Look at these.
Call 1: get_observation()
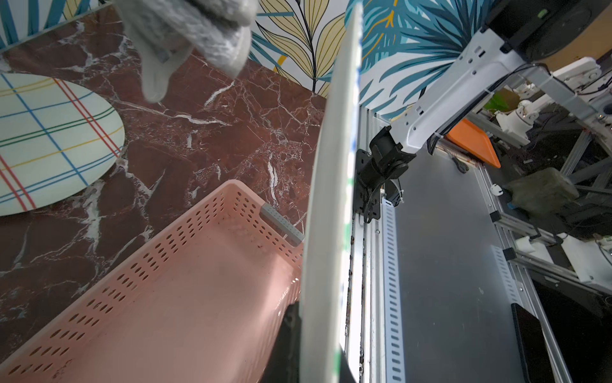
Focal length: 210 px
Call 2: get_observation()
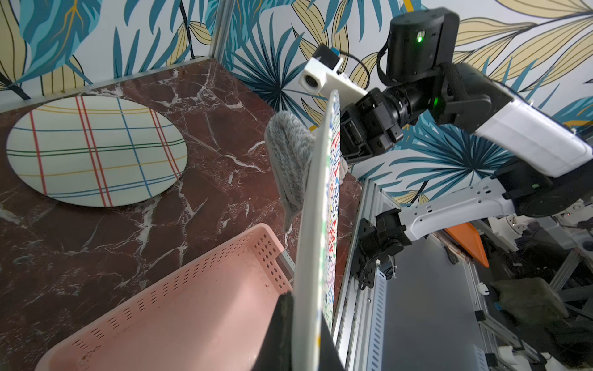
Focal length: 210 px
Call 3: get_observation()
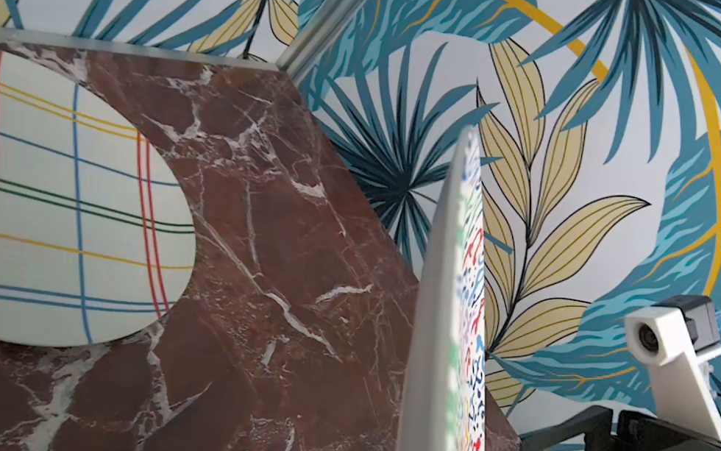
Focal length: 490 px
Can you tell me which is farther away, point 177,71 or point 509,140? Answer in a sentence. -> Point 509,140 is more distant.
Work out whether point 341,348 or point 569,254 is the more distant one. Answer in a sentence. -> Point 569,254, it's more distant.
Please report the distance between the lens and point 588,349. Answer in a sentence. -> It's 73.6 centimeters away.
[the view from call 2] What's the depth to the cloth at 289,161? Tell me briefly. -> Close to 25.9 centimeters.
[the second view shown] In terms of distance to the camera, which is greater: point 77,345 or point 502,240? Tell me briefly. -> Point 502,240.
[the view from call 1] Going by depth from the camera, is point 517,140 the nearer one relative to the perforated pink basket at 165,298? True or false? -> False.
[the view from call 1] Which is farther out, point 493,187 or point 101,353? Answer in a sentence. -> That would be point 493,187.
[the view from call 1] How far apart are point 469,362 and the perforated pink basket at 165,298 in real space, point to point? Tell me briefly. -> 56.0 centimeters or so.
